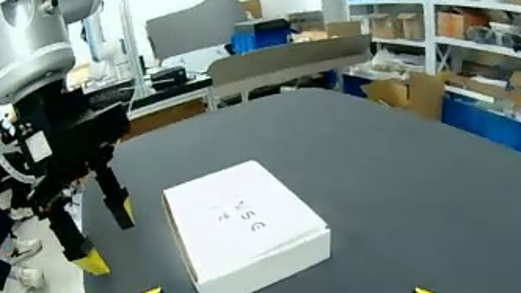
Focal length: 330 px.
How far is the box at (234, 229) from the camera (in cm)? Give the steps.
Actual span: about 13.8 cm
Endpoints: (181, 252), (303, 202)
Span in the image = sqrt((303 - 181)^2 + (252 - 202)^2) = 132 px
Depth = focal length * actual span / span in the image = 330 * 13.8 / 132 = 34.5 cm
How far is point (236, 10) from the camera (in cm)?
310.0
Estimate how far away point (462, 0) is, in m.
2.236
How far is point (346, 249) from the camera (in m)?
0.349
